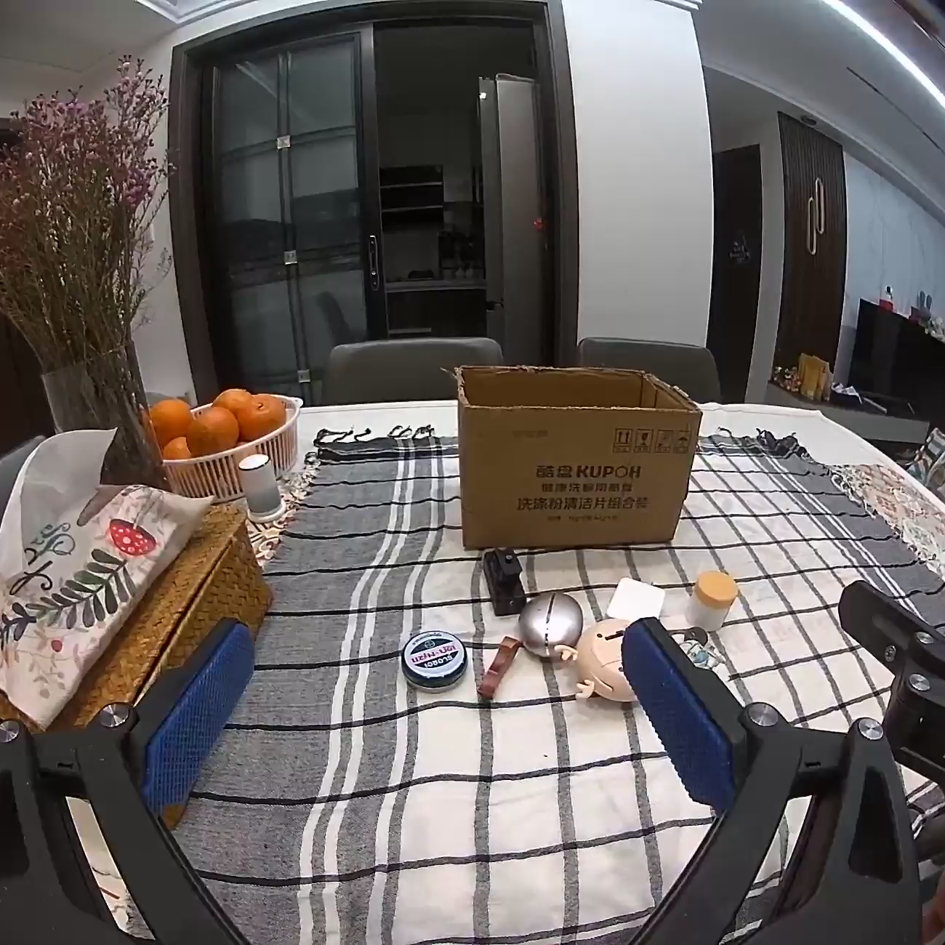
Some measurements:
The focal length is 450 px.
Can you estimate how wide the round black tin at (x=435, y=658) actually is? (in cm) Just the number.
5.0
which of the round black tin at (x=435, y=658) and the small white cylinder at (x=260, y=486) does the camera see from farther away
small white cylinder
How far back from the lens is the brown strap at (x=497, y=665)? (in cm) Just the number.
30.1
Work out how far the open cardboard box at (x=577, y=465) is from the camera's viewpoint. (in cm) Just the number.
39.1
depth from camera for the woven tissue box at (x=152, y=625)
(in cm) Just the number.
23.6
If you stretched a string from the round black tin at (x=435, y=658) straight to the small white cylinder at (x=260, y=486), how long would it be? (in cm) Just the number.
30.2
